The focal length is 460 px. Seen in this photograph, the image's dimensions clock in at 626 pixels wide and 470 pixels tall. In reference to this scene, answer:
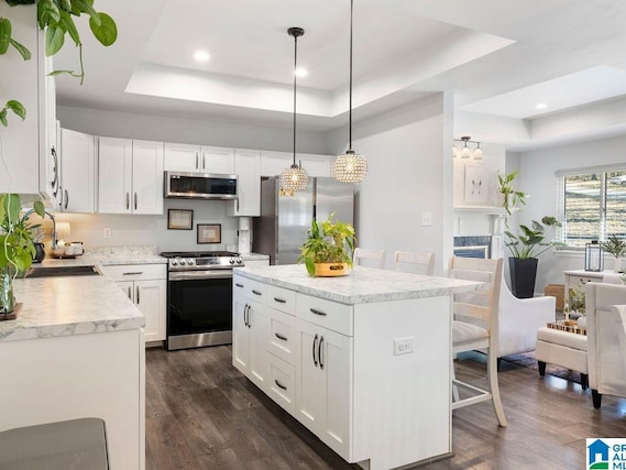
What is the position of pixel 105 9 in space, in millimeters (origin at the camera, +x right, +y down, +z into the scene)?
(-1216, -1319, 2698)

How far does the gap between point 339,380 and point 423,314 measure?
1.85ft

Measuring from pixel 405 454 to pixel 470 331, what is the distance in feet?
2.85

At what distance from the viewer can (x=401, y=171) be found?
4828 millimetres

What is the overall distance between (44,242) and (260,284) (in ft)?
8.94

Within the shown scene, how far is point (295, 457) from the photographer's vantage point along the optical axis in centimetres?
251

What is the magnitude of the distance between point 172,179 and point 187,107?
79cm

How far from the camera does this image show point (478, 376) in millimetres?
3746

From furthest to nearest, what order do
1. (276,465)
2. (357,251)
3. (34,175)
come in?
(357,251), (276,465), (34,175)

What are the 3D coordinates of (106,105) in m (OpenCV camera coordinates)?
(-2.14, -1.34, 4.77)

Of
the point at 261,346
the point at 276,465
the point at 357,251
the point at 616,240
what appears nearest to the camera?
the point at 276,465

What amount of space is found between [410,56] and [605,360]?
284 centimetres

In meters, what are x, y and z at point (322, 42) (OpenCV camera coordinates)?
(0.08, -1.59, 3.79)

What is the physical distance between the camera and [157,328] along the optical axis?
15.3 feet

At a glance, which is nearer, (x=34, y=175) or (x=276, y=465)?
(x=34, y=175)

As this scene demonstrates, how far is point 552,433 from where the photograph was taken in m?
2.76

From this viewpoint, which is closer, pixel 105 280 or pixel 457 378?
pixel 105 280

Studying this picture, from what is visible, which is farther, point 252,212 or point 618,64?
point 252,212

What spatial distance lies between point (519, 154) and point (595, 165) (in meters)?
1.37

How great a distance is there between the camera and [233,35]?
370 centimetres

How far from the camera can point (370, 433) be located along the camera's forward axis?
7.44 ft

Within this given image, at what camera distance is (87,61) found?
11.5ft

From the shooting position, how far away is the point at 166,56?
4.17 metres
